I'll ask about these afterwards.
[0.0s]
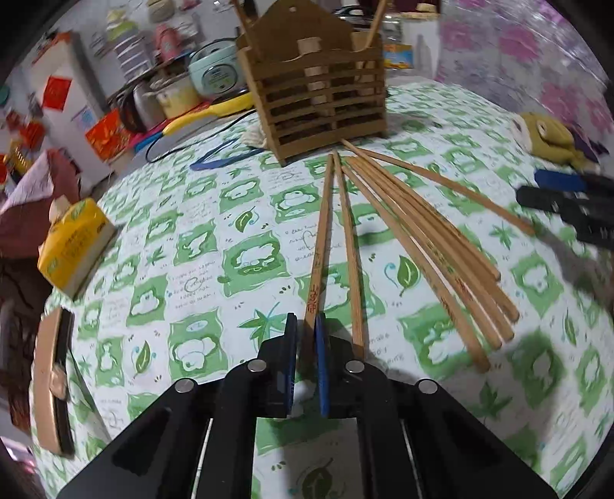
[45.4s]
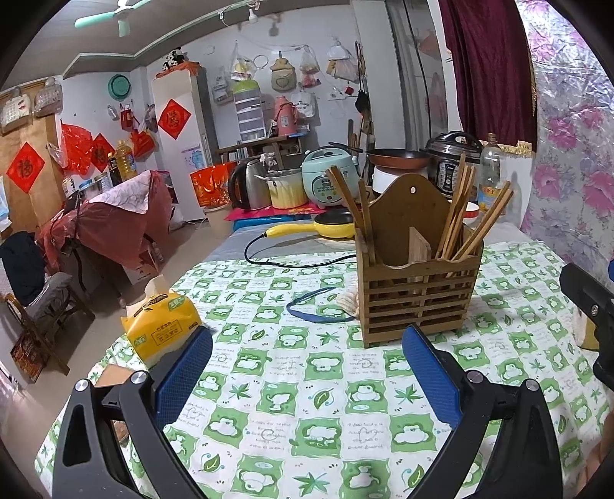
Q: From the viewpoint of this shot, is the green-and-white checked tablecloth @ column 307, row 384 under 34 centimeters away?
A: Yes
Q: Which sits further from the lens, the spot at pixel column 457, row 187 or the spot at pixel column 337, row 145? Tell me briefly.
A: The spot at pixel column 337, row 145 is more distant.
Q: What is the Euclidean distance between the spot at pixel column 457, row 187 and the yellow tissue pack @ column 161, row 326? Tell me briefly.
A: Roughly 43.1 centimeters.
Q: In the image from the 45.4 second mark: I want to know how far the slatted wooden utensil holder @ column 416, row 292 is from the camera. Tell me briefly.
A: It's 24.5 centimeters away.
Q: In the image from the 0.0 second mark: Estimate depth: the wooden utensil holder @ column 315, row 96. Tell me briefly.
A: Depth: 19.5 centimeters.
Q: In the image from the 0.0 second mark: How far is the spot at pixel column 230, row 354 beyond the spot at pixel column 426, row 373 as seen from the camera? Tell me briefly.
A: Around 2.4 centimeters deeper.
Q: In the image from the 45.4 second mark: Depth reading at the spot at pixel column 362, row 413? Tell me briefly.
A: It's roughly 19.7 centimeters from the lens.
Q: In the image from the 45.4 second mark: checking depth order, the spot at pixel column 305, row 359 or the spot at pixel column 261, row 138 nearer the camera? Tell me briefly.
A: It's the spot at pixel column 305, row 359.
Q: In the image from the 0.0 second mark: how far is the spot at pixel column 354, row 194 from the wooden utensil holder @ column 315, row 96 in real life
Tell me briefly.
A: Around 11.4 centimeters, point to point.
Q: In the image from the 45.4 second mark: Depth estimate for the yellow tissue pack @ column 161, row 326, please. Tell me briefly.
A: Its depth is about 27.2 centimeters.
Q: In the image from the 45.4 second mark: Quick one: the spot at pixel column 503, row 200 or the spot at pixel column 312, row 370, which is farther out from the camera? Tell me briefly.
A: It would be the spot at pixel column 312, row 370.
